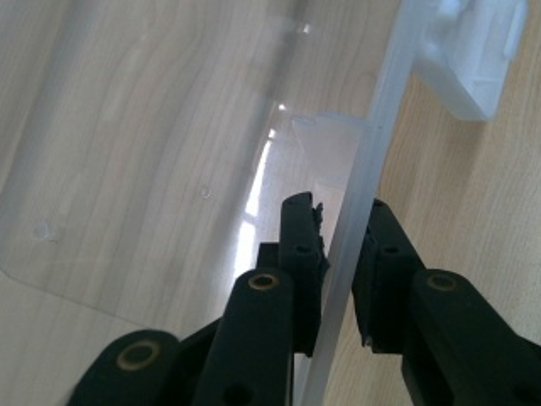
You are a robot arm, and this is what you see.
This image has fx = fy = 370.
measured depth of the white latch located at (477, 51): 10 cm.
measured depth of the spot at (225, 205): 19 cm.
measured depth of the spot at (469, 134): 17 cm.
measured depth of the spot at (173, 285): 19 cm.
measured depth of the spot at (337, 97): 18 cm.
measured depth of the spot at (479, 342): 5 cm.
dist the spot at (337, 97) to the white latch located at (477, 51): 8 cm.
